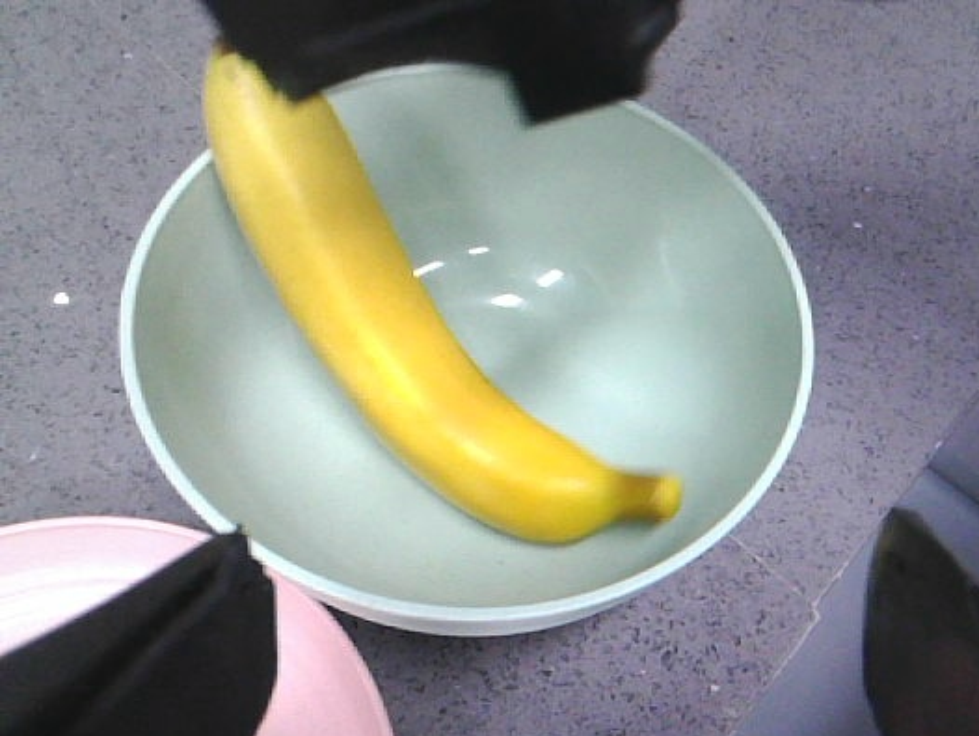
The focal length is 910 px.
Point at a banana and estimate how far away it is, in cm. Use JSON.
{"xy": [308, 209], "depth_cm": 27.0}
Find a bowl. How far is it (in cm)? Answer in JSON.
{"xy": [602, 261], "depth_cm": 35.2}
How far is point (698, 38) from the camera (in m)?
0.497
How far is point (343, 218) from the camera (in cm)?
27.4
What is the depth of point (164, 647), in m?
0.078
